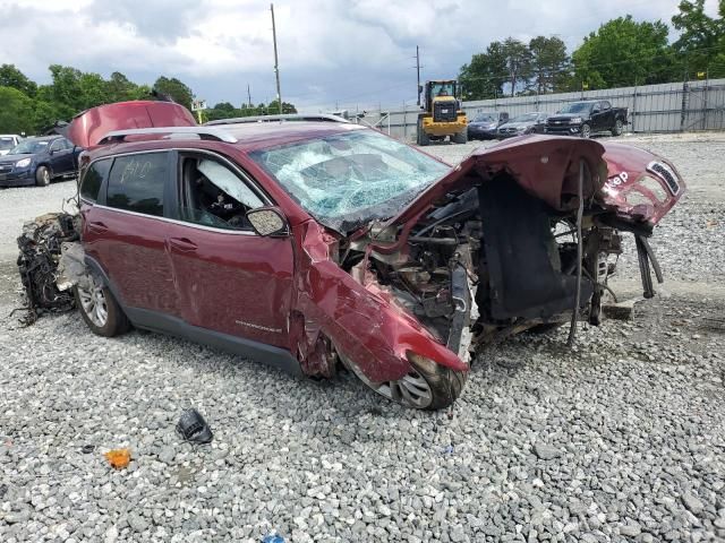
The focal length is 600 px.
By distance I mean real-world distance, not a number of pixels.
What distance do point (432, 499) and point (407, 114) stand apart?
3875 cm

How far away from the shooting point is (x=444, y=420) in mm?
3418

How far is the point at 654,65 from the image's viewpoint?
55312 mm

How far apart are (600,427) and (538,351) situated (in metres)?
1.01

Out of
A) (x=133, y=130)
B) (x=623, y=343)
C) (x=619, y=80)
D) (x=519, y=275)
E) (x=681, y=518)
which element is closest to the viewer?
(x=681, y=518)

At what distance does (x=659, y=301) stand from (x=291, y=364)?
323cm

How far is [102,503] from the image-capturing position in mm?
3012

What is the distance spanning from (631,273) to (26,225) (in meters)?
6.48

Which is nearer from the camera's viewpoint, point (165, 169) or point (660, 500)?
point (660, 500)

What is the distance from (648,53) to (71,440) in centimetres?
6590

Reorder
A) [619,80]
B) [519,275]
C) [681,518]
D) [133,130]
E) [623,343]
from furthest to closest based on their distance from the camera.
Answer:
[619,80], [133,130], [623,343], [519,275], [681,518]

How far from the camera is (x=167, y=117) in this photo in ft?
23.1

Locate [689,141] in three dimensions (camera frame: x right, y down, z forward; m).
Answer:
(11.50, -4.56, 20.98)

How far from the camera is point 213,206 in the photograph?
423 cm

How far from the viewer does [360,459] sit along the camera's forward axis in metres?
3.17

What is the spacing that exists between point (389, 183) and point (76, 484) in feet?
8.81

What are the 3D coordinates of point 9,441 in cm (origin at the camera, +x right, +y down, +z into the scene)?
(-220, 106, 371)

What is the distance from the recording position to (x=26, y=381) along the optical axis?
15.0ft

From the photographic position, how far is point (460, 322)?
3285 mm

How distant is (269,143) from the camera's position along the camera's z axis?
4195 mm

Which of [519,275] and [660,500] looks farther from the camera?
[519,275]

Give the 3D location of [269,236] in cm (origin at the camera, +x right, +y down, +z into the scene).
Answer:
(-57, -21, 366)
